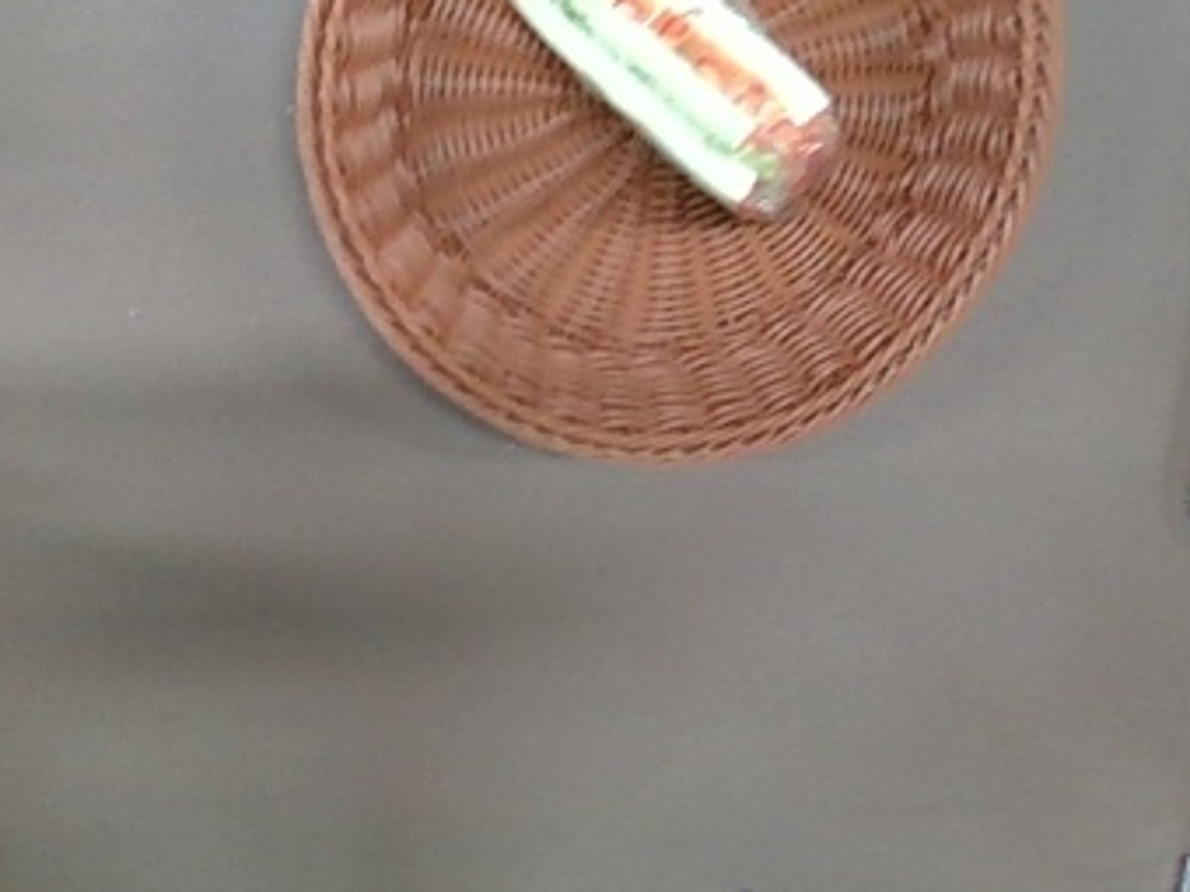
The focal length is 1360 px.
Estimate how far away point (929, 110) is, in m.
0.561
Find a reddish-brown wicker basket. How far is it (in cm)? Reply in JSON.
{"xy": [519, 243], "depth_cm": 58.4}
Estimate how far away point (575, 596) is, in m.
0.646
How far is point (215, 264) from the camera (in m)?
0.596
